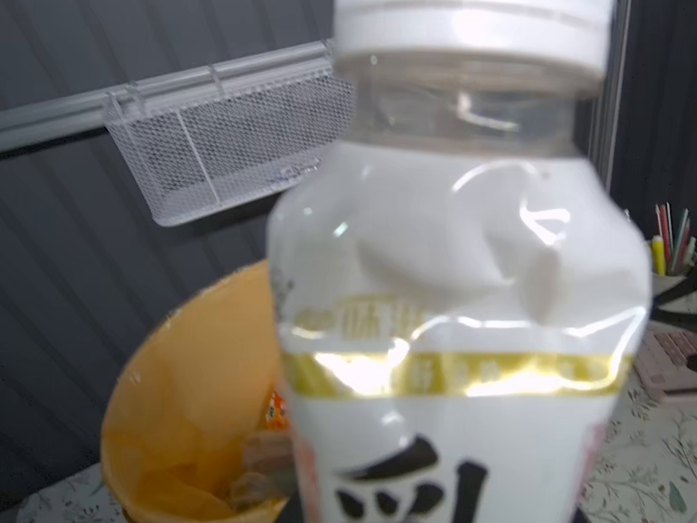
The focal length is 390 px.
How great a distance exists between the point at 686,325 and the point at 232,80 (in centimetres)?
53.9

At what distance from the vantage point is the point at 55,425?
683 millimetres

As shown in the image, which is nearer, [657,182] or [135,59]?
[135,59]

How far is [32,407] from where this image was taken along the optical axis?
0.66 metres

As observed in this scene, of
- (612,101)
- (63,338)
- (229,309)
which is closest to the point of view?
(229,309)

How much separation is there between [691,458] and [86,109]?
814mm

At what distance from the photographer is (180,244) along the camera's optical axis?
60.8cm

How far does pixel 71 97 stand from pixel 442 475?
575 mm

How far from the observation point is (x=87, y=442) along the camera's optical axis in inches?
28.08

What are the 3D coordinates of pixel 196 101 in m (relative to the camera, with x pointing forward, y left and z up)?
(0.490, 0.169, 0.174)

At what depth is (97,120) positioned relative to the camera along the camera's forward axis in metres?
0.50

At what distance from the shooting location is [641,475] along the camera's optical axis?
0.43 meters

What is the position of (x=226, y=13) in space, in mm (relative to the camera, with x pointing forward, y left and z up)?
(489, 138, 274)

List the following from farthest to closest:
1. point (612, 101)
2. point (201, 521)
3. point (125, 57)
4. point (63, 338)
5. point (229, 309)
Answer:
point (612, 101), point (63, 338), point (125, 57), point (229, 309), point (201, 521)

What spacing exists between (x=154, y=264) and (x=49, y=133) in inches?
7.34

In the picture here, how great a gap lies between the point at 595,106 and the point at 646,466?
24.54 inches

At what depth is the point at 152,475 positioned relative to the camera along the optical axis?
1.013 ft

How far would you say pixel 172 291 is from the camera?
25.11 inches

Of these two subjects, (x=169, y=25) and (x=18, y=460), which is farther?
(x=18, y=460)

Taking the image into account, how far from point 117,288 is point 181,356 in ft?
0.80

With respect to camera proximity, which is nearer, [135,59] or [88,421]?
[135,59]

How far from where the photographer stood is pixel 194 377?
43.9 centimetres

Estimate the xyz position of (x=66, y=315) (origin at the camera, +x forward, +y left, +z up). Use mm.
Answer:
(610, 363, -65)
